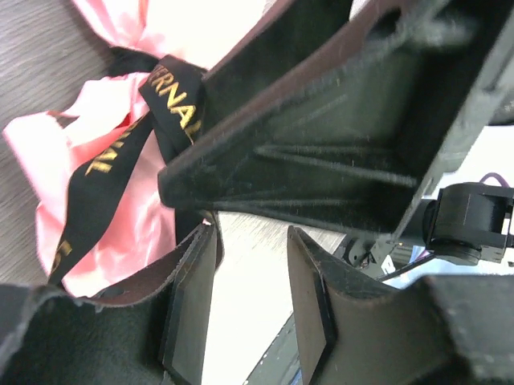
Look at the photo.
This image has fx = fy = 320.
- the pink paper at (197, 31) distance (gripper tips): 146 millimeters
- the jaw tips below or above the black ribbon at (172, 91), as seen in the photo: Below
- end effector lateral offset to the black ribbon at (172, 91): Left by 32 millimeters
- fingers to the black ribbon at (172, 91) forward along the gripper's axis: 37 millimeters
